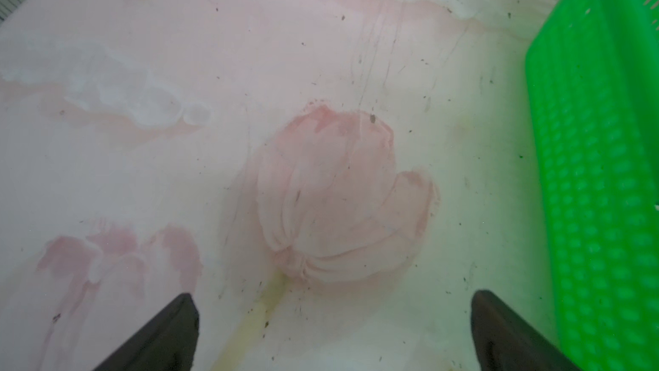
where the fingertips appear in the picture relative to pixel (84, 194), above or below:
below
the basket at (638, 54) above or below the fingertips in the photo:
above
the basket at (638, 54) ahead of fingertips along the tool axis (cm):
5.5
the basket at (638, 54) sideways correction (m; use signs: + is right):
+0.122
